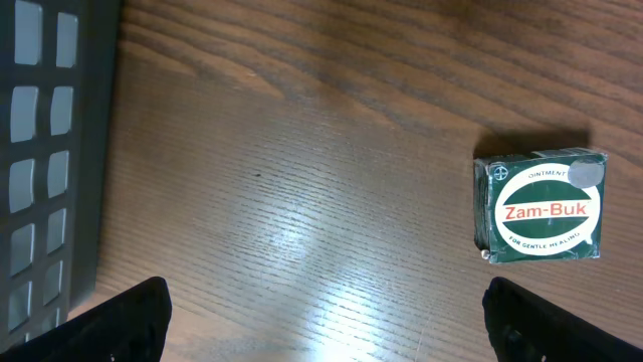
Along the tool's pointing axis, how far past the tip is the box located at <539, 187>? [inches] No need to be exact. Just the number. 4
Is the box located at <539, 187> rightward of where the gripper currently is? yes
